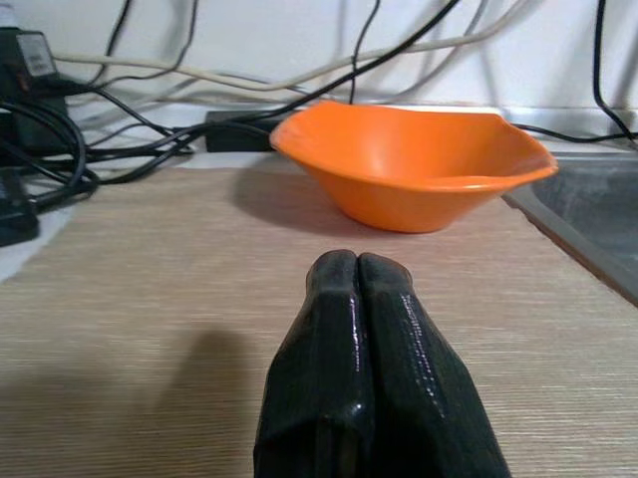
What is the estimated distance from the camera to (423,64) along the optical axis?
472mm

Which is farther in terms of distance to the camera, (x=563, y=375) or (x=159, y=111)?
(x=159, y=111)

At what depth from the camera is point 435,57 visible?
46.7cm

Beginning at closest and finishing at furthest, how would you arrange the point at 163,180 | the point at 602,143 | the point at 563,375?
the point at 563,375, the point at 163,180, the point at 602,143

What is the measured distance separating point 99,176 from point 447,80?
1.298 feet

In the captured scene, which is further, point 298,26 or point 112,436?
point 298,26

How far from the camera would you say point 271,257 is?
9.66 inches

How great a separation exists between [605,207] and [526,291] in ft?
1.065

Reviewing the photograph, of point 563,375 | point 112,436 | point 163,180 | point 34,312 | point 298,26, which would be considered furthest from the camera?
point 298,26

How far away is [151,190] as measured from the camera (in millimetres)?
326

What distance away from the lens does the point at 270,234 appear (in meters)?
0.271

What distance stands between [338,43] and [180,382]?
0.403 meters

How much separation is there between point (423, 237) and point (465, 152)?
11.0cm

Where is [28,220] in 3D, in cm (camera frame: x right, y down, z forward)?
(-18.7, -1.4, 25.5)

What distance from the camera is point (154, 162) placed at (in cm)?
34.5

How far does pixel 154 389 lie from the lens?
0.158m

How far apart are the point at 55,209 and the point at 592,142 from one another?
590mm

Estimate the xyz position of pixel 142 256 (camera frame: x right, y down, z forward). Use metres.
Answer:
(-0.109, 0.009, 0.244)

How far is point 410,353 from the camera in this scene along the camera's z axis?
0.063m

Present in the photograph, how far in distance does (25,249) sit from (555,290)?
31.8cm

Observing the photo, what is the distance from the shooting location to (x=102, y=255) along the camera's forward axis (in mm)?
245

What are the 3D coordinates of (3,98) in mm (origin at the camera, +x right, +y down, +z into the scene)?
(-273, -124, 344)

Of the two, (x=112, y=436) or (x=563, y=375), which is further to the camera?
(x=563, y=375)
